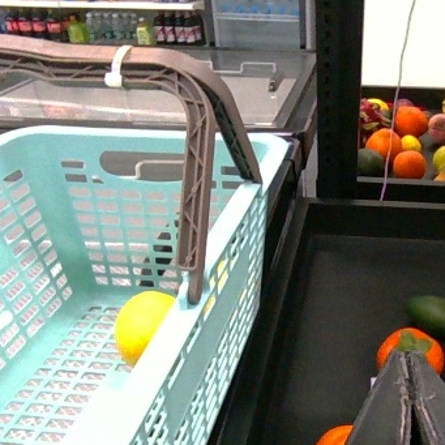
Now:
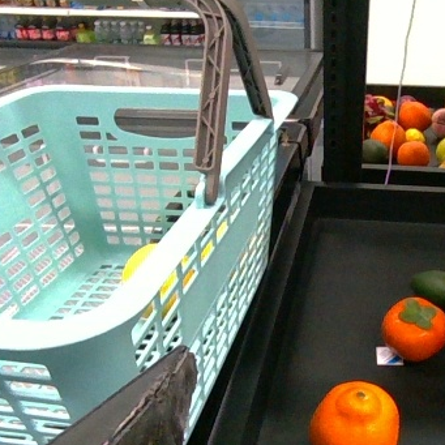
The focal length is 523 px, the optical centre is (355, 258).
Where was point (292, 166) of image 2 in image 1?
[287, 181]
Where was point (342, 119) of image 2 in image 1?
[337, 134]
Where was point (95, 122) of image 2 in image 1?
[81, 165]
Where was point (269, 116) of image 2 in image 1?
[257, 181]
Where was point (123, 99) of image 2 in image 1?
[109, 143]
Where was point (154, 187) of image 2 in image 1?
[142, 229]
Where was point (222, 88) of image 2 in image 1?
[205, 182]
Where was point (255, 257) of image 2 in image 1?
[245, 309]
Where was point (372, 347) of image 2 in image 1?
[367, 379]
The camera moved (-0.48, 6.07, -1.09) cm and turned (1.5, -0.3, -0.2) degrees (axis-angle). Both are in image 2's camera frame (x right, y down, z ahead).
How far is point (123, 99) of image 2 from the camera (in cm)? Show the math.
In image 1: (109, 143)
Lens distortion: small
With the camera's turn undone = (109, 143) rotated by (-1.5, 0.3, 0.2) degrees = (114, 157)
Parallax in y = 157 - 99 = 58 px
Pixels from centre = 157 - 258 = -101 px
Depth = (focal length * move down - pixels from centre * move ahead) / parallax = (523 * 6.07 - (-101) * (-1.09)) / 58 = (3174.61 - 110.09) / 58 = 3064.52 / 58 = 52.8 cm
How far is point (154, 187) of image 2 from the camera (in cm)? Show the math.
In image 1: (142, 229)
Lens distortion: small
With the camera's turn undone = (142, 229) rotated by (-1.5, 0.3, 0.2) degrees = (146, 242)
Parallax in y = 242 - 187 = 55 px
Pixels from centre = 242 - 258 = -16 px
Depth = (focal length * move down - pixels from centre * move ahead) / parallax = (523 * 6.07 - (-16) * (-1.09)) / 55 = (3174.61 - 17.44) / 55 = 3157.17 / 55 = 57.4 cm
